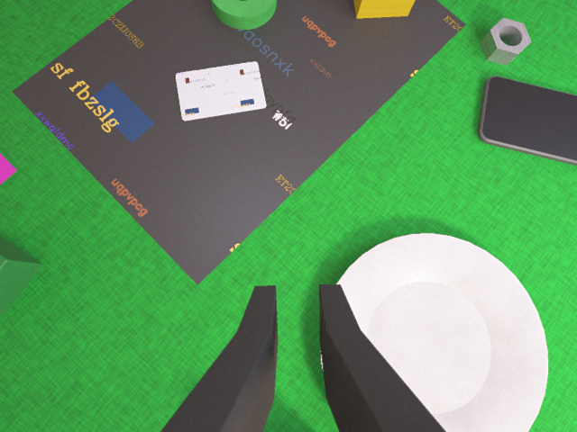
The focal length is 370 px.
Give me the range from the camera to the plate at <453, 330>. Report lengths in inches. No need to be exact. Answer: 13 inches
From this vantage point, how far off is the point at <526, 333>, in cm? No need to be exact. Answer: 33 centimeters
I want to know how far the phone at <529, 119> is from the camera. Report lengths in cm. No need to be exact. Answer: 38 centimeters
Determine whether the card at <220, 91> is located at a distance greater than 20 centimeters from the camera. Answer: yep
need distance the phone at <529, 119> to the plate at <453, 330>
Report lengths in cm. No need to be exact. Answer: 23 centimeters
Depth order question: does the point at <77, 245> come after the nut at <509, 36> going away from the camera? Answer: nope
